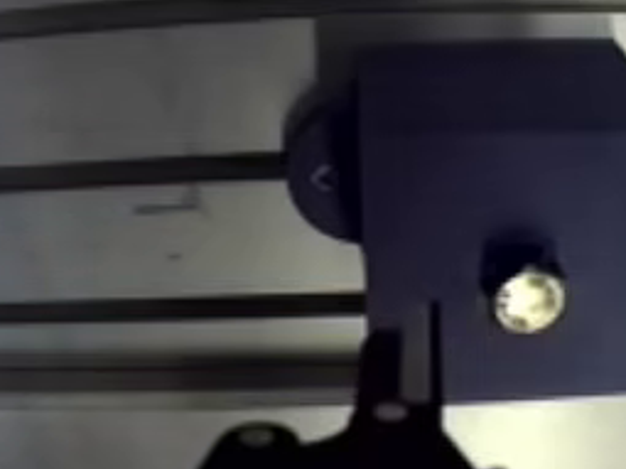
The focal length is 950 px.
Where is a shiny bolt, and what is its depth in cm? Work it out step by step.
Pixel: (529, 300)
Endpoints: (503, 327), (555, 275)
Apparent size = √((555 - 503)² + (327 - 275)²) = 74 px
True size ≈ 1.7 cm
Distance = focal length · true size / apparent size = 950 · 1.7 / 74 = 21.8 cm
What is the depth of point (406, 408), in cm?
13.3
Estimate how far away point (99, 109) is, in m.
0.268
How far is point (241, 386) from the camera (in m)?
0.312
